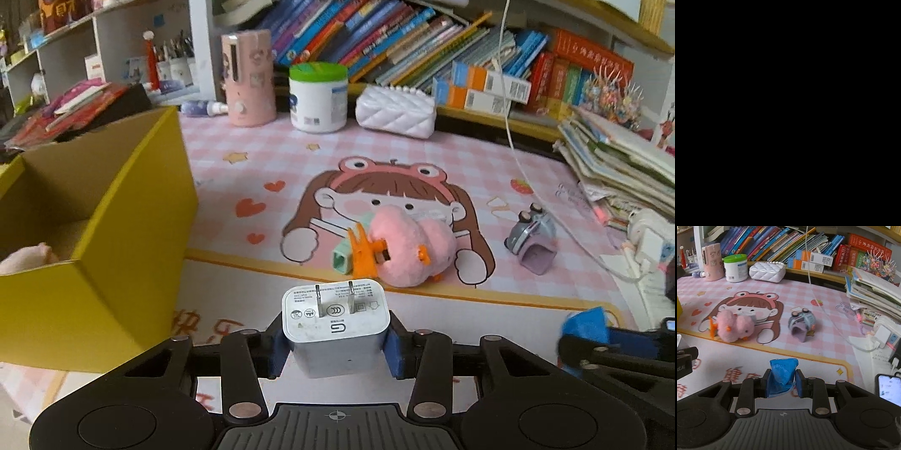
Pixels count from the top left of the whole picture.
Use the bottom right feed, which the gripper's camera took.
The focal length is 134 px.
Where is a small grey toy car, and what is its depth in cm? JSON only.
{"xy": [802, 322], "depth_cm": 27.4}
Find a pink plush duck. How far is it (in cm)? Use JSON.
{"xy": [733, 327], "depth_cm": 23.4}
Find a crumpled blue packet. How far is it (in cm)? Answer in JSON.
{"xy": [784, 373], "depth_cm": 13.5}
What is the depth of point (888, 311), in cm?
28.1
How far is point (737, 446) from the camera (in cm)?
3.4
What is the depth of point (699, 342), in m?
0.26
